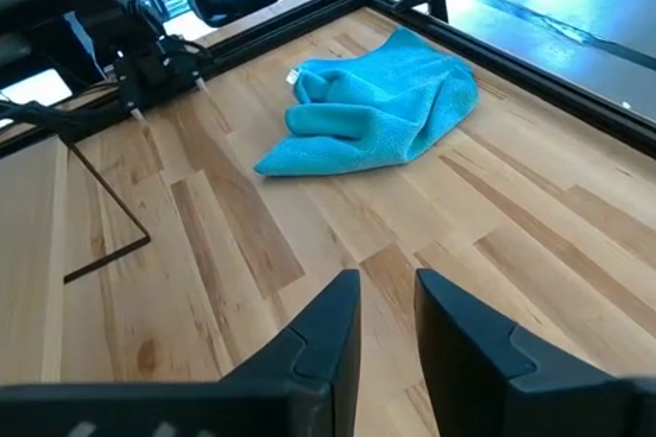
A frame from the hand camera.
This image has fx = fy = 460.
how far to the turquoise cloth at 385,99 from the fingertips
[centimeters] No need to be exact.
43cm

